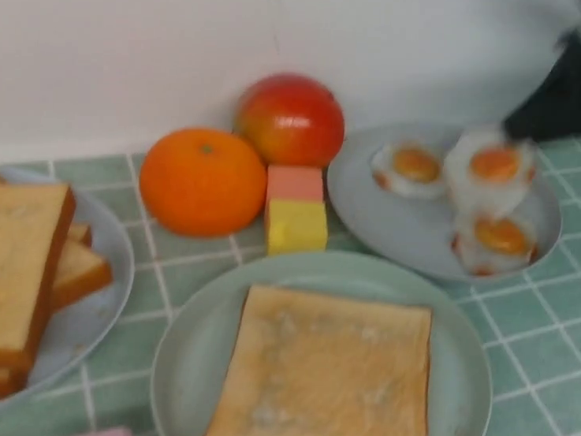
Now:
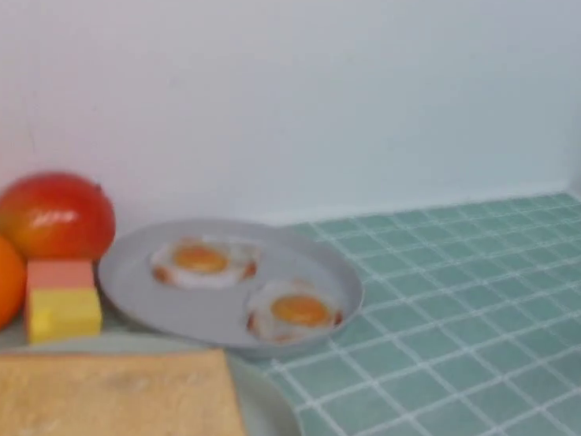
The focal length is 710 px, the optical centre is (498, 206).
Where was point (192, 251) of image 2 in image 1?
[409, 157]
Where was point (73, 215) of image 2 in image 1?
[307, 123]
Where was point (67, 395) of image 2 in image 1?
[296, 330]
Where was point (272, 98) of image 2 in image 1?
[498, 5]
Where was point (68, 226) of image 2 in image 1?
[303, 134]
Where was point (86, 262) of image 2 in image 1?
[317, 170]
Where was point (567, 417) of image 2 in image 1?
out of view
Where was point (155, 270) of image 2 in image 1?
[376, 174]
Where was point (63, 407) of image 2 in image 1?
[292, 342]
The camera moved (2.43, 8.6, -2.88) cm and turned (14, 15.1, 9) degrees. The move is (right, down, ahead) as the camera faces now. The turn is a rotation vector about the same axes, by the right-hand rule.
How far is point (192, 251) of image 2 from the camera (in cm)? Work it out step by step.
In image 1: (409, 157)
Lens distortion: small
With the camera's turn undone = (409, 157) rotated by (-14, -15.1, -9) degrees = (211, 367)
Parallax in y = 367 - 251 = 116 px
Pixels from centre = 367 - 206 = 161 px
Depth = (focal length * move down - pixels from centre * move ahead) / parallax = (710 * 8.6 - 161 * (-2.88)) / 116 = (6106 - (-463.68)) / 116 = 6569.68 / 116 = 56.6 cm
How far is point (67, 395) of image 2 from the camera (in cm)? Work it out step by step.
In image 1: (296, 330)
Lens distortion: small
With the camera's turn undone = (296, 330) rotated by (-14, -15.1, -9) degrees = (85, 605)
Parallax in y = 605 - 395 = 210 px
Pixels from centre = 605 - 206 = 399 px
Depth = (focal length * move down - pixels from centre * move ahead) / parallax = (710 * 8.6 - 399 * (-2.88)) / 210 = (6106 - (-1149.12)) / 210 = 7255.12 / 210 = 34.5 cm
